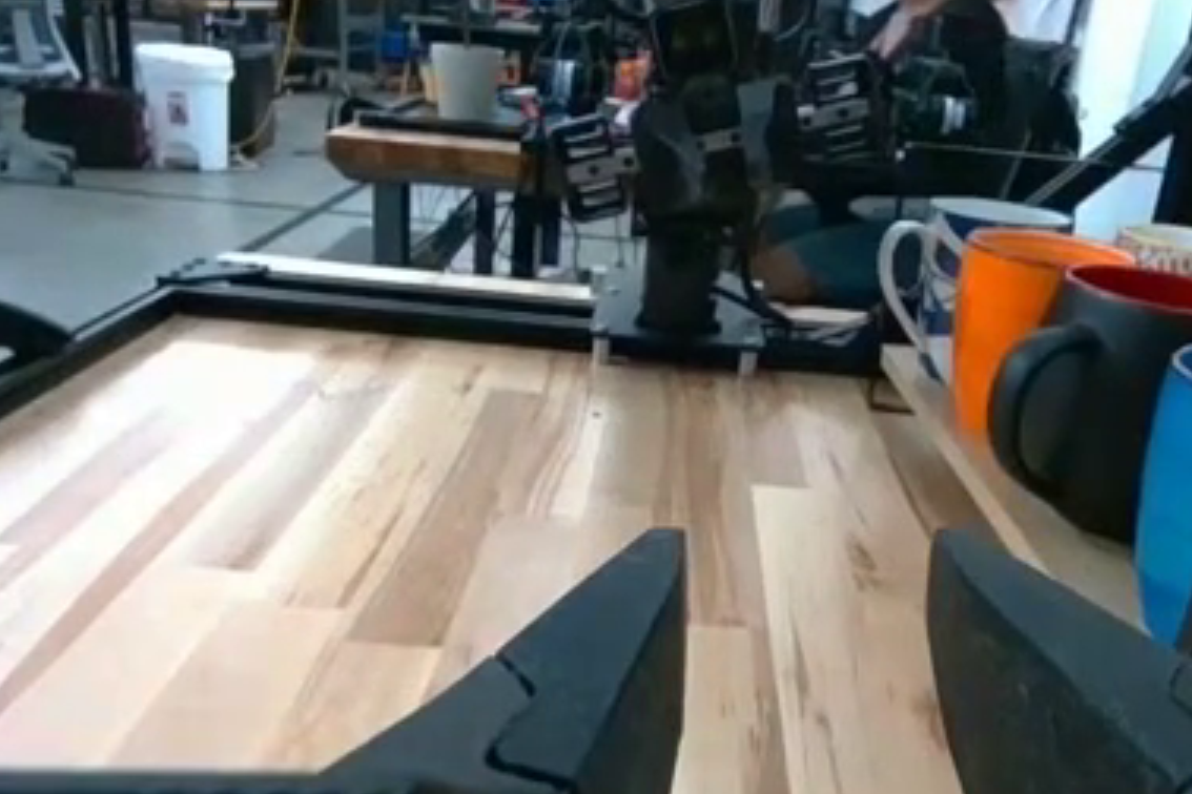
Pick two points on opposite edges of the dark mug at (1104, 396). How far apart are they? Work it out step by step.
True span: about 11.8 cm
Endpoints: (1037, 493), (1187, 279)
Span in pixels = sqrt((1187 - 1037)^2 + (493 - 279)^2) = 261 px
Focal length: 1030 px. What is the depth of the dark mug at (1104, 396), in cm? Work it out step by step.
Distance = focal length * true span / span in pixels = 1030 * 11.8 / 261 = 46.6 cm
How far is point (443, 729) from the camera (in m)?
0.064
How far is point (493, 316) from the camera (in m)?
0.761
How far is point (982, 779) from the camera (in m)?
0.090
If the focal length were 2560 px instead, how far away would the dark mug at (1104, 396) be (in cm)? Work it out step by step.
Distance = focal length * true span / span in pixels = 2560 * 11.8 / 261 = 115.7 cm
